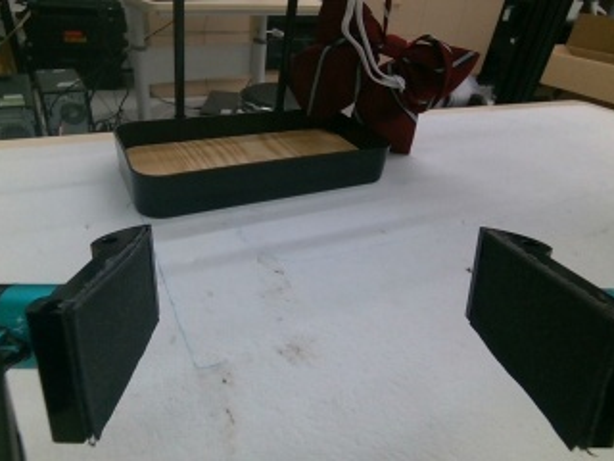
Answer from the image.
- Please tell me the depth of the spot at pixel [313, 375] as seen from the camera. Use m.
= 0.179
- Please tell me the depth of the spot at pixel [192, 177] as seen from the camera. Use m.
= 0.258
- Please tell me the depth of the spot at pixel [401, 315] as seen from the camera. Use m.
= 0.218
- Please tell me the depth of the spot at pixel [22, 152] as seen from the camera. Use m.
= 0.317
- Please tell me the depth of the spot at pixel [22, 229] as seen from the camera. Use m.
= 0.235
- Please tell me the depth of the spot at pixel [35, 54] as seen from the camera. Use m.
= 2.301
